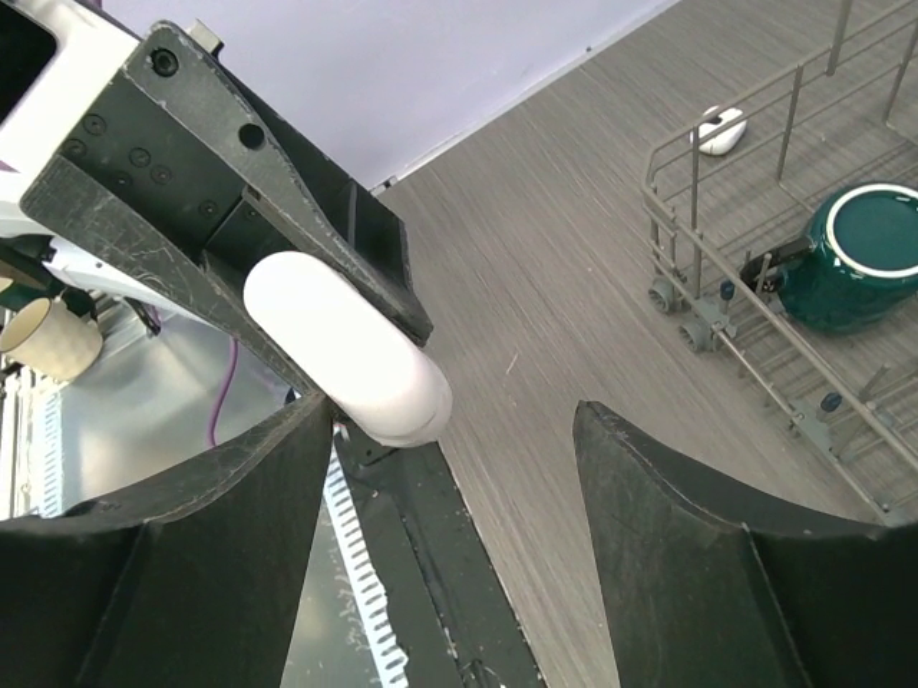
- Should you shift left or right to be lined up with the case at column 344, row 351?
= left
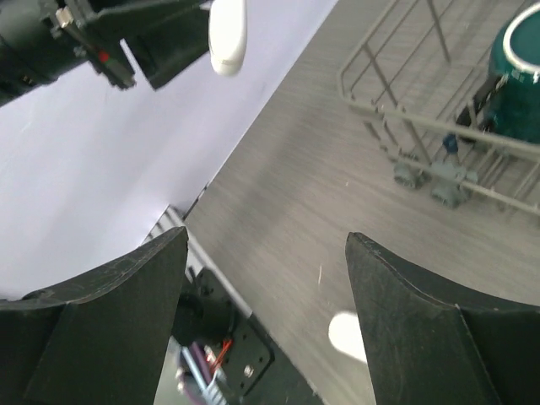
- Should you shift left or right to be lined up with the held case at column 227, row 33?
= left
